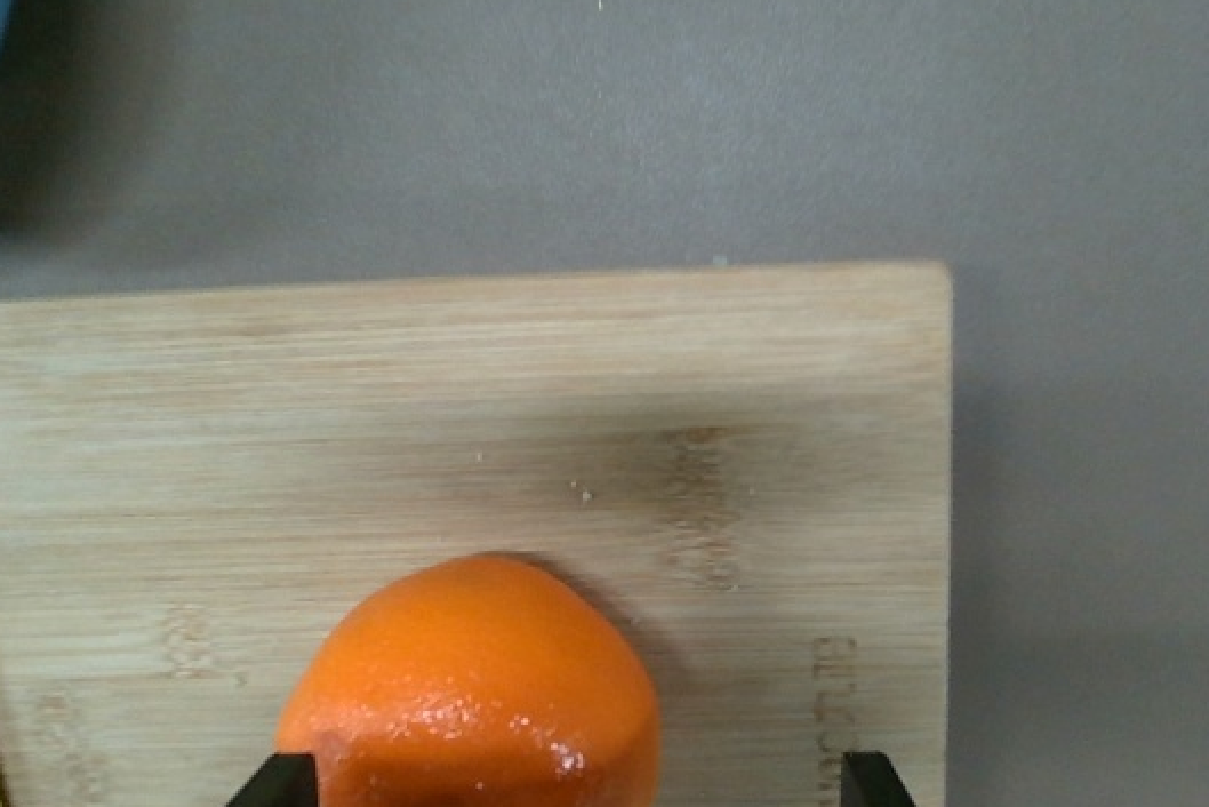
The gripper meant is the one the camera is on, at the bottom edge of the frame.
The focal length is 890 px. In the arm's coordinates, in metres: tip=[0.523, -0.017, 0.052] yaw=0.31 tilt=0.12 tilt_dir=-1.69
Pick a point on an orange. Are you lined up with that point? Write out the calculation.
Orange: at (476, 714)
Spot straight below the gripper: (582, 772)
Error right in the image ≈ -0.017 m
Error up in the image ≈ 0.016 m
Image right, in the arm's axes = (cos(yaw), sin(yaw)) = (cos(0.31), sin(0.31)) = (0.952, 0.305)
Image up, in the arm's axes = (-sin(yaw), cos(yaw)) = (-0.305, 0.952)
Move = error right × image right + error up × image up = -0.017 × (0.952, 0.305) + 0.016 × (-0.305, 0.952) = (-0.021, 0.010) m
Goal = tip + move = (0.523, -0.017) + (-0.021, 0.010) = (0.502, -0.007) m
Length of the move = √((-0.021)² + 0.010²) = 0.023 m
Lined up (within 0.02 m)? 0.023 ≥ 0.02, so no
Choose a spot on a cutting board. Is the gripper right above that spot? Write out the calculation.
Cutting board: at (190, 474)
Spot straight below the gripper: (582, 772)
Error right in the image ≈ -0.094 m
Error up in the image ≈ 0.046 m
Image right, in the arm's axes = (cos(yaw), sin(yaw)) = (cos(0.31), sin(0.31)) = (0.952, 0.305)
Image up, in the arm's axes = (-sin(yaw), cos(yaw)) = (-0.305, 0.952)
Move = error right × image right + error up × image up = -0.094 × (0.952, 0.305) + 0.046 × (-0.305, 0.952) = (-0.104, 0.015) m
Goal = tip + move = (0.523, -0.017) + (-0.104, 0.015) = (0.419, -0.002) m
Length of the move = √((-0.104)² + 0.015²) = 0.105 m
Lined up (within 0.02 m)? 0.105 ≥ 0.02, so no
